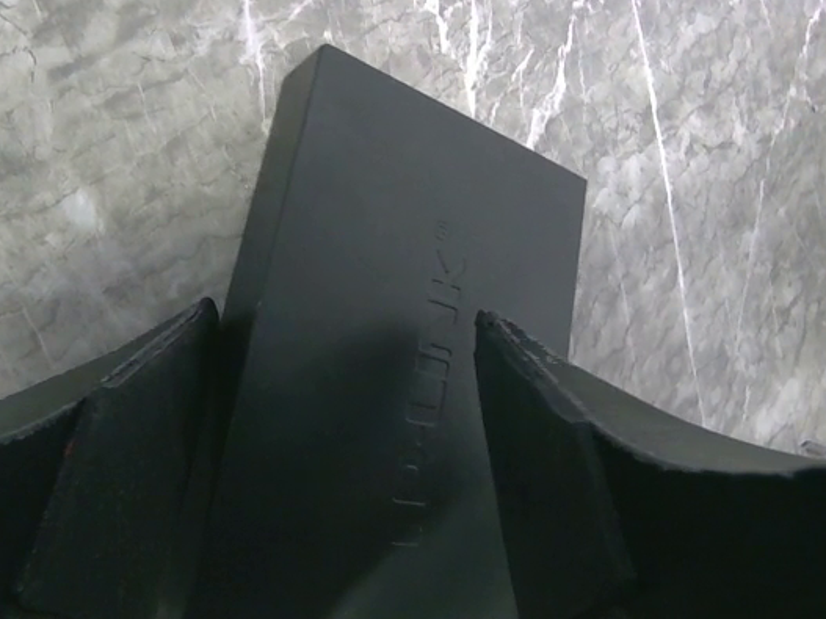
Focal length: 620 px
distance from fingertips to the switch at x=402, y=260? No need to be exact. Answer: The switch at x=402, y=260 is located 2 centimetres from the end effector's fingertips.
